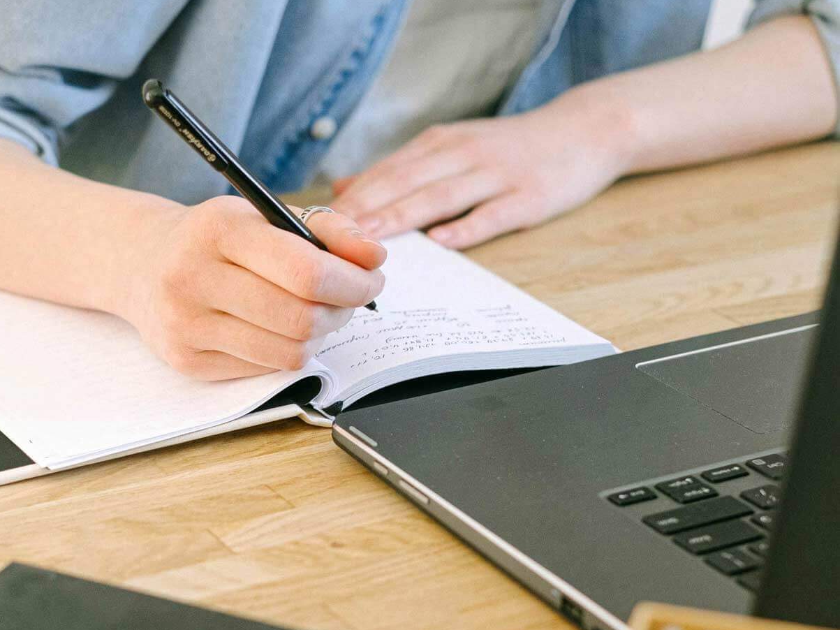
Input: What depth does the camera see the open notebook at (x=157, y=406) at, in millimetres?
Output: Depth: 647 millimetres.
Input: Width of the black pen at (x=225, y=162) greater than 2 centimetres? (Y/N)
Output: N
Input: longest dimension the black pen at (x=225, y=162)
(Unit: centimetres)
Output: I'd guess 12 centimetres.
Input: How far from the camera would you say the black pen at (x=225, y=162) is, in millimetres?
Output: The black pen at (x=225, y=162) sits about 635 millimetres away.
